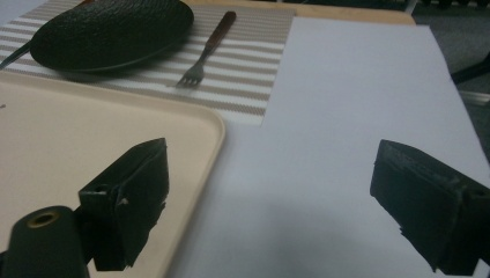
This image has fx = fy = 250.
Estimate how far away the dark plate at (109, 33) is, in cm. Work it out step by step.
Actual size ≈ 20.1 cm
Edge pixels: (35, 35), (185, 35)
Size in the image = 185 − 35 = 150 px
Depth = focal length × actual size ÷ size in the image = 250 × 20.1 ÷ 150 = 33.5 cm
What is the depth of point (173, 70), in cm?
30.2
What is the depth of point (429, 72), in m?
0.28
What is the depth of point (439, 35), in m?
1.50
